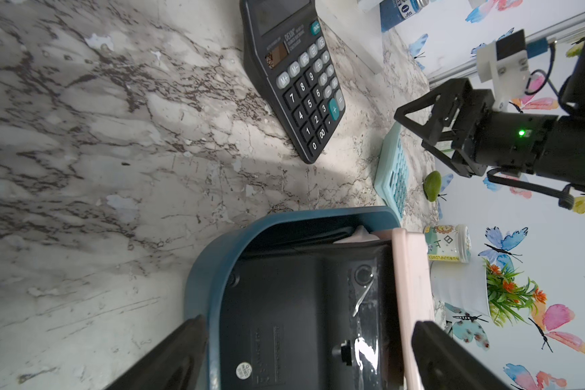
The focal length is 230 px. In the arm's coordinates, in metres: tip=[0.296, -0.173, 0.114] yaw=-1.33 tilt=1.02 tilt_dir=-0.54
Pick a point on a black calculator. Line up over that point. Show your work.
Black calculator: pixel (288, 65)
Spot straight below the gripper: (232, 306)
Gap right in the picture ≈ 0.050 m
Gap up in the picture ≈ 0.186 m
Picture right, in the arm's axes = (cos(yaw), sin(yaw)) = (cos(-1.33), sin(-1.33)) = (0.238, -0.971)
Picture up, in the arm's axes = (-sin(yaw), cos(yaw)) = (0.971, 0.238)
Move = gap right * picture right + gap up * picture up = 0.050 * (0.238, -0.971) + 0.186 * (0.971, 0.238) = (0.193, -0.004) m
New position = tip + move = (0.296, -0.173) + (0.193, -0.004) = (0.489, -0.177) m
Distance to move = sqrt(0.193^2 + (-0.004)^2) = 0.193 m
Lined up before the move (within 0.02 m)? 0.193 >= 0.02, so no
